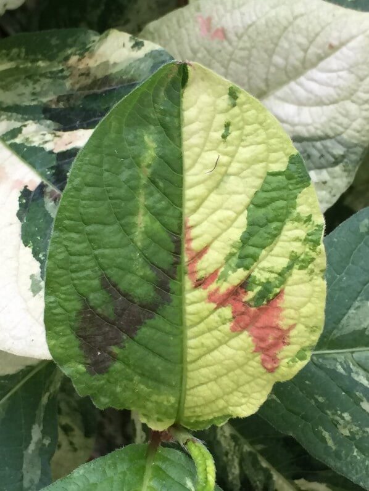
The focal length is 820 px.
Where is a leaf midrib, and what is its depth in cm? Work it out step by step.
Location: (183, 282)
Endpoints: (181, 77), (181, 420)
Span in the image = 420 − 77 = 343 px
Actual span ≈ 9.3 cm
Distance = focal length × actual span ÷ span in the image = 820 × 9.3 ÷ 343 = 22.2 cm
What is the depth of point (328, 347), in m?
0.269
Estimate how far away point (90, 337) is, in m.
0.210
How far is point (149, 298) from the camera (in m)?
0.206
